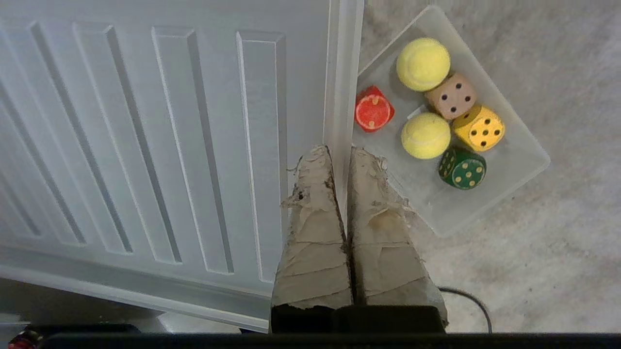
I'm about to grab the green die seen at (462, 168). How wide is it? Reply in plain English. I'd put it at 6.4 cm.
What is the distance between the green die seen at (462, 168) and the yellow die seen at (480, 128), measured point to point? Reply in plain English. Estimated: 6.0 cm.
